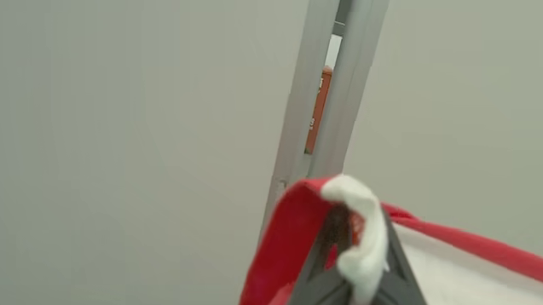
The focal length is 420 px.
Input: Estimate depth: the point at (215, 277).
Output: 492 mm.
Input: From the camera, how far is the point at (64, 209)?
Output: 430 mm.
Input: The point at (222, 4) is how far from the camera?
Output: 410 mm.
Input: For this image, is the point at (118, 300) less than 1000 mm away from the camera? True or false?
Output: True.
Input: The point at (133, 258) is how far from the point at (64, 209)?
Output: 83 mm.
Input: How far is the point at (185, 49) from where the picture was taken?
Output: 414 mm.
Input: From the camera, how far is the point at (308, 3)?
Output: 427 mm.
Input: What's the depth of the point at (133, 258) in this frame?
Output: 461 mm.
